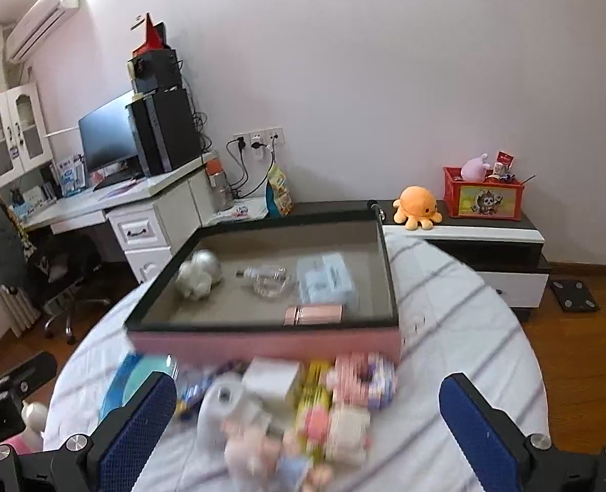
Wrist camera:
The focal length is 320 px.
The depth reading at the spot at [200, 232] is 48.6cm.
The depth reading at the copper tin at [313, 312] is 27.9cm.
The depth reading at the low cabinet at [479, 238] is 103.5cm.
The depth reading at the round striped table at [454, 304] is 31.8cm.
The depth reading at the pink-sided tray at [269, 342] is 26.7cm.
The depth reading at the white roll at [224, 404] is 20.3cm.
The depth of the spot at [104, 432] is 6.1cm.
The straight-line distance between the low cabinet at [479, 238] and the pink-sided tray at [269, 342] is 103.4cm.
